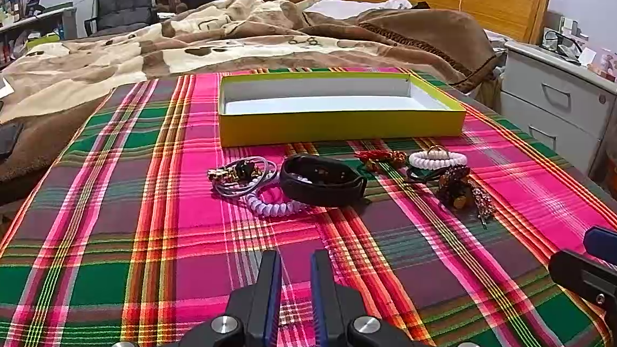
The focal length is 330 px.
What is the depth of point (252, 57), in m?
0.868
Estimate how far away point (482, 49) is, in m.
0.898
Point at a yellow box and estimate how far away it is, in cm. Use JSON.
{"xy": [382, 113], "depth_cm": 33.4}
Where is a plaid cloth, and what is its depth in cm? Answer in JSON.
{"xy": [123, 245], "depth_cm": 20.0}
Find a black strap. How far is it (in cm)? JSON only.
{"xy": [340, 187], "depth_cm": 23.9}
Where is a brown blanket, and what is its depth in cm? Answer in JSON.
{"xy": [238, 35], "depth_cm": 117.8}
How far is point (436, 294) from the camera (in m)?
0.177
